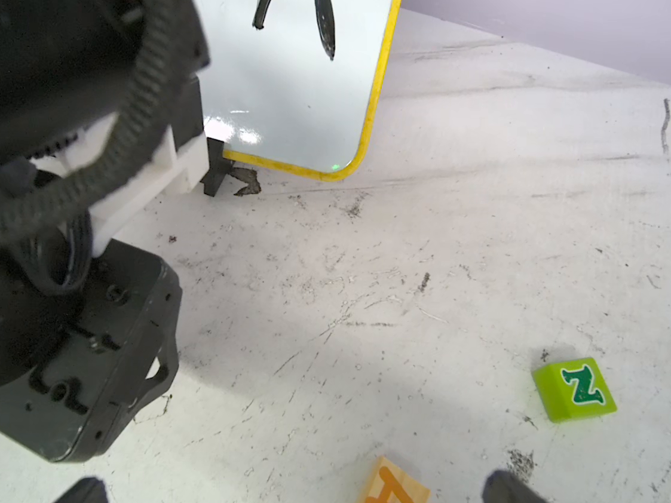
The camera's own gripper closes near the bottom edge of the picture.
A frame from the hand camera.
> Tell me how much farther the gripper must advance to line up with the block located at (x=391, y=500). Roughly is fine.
About 7 centimetres.
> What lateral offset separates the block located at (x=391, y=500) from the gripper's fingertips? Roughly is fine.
Right: 5 centimetres.
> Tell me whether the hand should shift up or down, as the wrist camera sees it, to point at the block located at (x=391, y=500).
Down.
